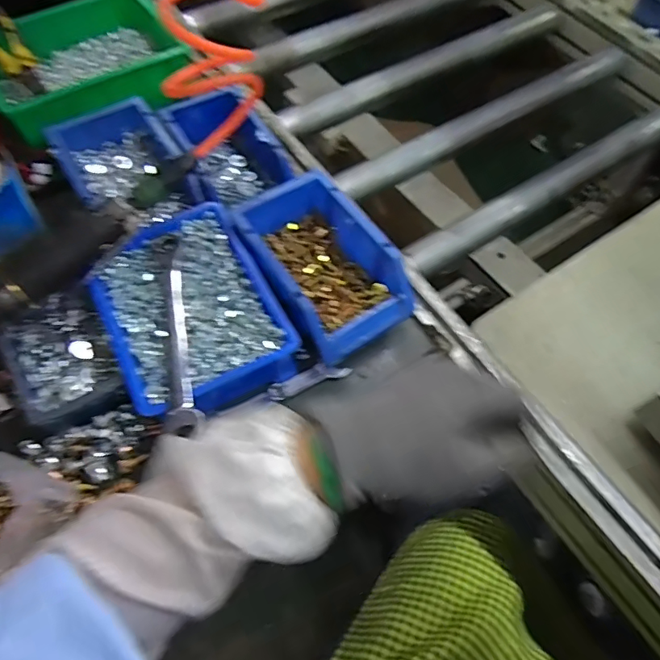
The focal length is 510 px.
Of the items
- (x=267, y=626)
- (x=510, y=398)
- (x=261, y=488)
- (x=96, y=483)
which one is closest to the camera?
(x=261, y=488)

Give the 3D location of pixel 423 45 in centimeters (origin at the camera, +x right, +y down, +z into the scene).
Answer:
(30.5, -93.2, 168.6)

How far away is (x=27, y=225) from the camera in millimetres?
539

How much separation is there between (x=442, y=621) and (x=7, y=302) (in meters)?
0.51

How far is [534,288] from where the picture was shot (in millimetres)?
581

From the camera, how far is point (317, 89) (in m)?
1.07

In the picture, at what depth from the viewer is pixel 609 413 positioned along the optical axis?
1.697 ft

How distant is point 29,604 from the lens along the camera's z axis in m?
0.24

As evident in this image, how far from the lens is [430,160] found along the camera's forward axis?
2.346 ft

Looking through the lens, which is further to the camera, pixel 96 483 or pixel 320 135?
pixel 320 135

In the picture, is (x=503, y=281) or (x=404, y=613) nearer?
(x=404, y=613)

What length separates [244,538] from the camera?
0.26 meters

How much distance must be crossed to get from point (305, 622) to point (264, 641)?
0.288 feet

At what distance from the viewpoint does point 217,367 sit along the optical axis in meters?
0.46

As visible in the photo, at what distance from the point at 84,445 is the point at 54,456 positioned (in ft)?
0.09

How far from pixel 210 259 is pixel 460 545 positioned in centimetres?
42.7

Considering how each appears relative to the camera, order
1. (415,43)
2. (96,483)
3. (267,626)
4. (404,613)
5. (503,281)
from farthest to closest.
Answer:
(415,43) > (267,626) > (503,281) > (404,613) > (96,483)

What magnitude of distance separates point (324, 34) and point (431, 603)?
82.6cm

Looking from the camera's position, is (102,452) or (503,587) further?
(503,587)

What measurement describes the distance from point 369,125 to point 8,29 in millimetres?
627

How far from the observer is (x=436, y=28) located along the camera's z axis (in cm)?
162.3

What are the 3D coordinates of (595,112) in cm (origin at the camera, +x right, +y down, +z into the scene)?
(87.0, -71.2, 168.4)

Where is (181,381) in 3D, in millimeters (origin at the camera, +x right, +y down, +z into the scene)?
(-127, 44, 441)
